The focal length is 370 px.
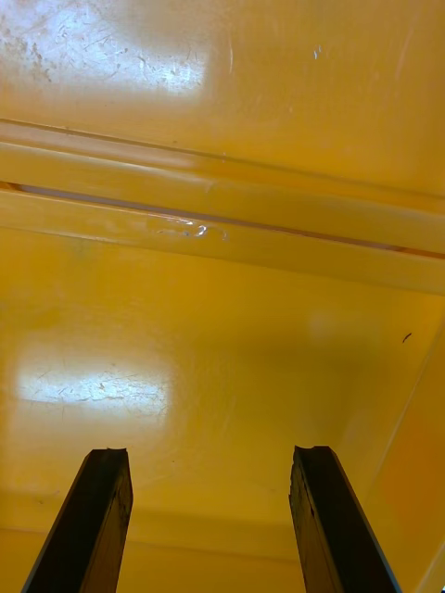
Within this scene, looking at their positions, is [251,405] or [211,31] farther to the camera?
[251,405]

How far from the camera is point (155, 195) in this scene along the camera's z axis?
0.136m

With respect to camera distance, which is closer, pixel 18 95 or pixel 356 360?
pixel 18 95

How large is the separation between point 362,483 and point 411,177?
221 millimetres

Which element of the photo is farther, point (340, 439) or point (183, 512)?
point (183, 512)

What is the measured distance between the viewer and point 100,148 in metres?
0.181

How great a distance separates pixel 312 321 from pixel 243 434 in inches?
3.81

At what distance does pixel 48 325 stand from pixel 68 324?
0.013 m

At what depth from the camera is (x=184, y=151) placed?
0.624 feet

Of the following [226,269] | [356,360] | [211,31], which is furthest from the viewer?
[356,360]

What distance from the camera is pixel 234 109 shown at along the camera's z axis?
0.183 metres

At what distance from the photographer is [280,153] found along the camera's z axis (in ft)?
0.622

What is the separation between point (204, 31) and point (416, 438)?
26.7cm

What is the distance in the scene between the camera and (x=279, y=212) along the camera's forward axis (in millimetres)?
137

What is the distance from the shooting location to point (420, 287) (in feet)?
0.483

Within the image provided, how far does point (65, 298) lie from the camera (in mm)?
221

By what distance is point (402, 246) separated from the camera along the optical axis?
14.0 cm

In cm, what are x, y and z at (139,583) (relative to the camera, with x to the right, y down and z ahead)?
(-5.8, 23.3, 28.4)

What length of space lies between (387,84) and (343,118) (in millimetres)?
25

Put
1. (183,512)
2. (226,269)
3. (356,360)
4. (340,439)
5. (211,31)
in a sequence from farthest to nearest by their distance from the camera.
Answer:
(183,512), (340,439), (356,360), (226,269), (211,31)

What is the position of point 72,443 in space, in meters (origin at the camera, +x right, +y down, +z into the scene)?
(-0.102, 0.113, 0.261)

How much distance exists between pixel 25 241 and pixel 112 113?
0.088 metres

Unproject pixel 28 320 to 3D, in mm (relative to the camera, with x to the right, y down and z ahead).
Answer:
(-116, 20, 227)
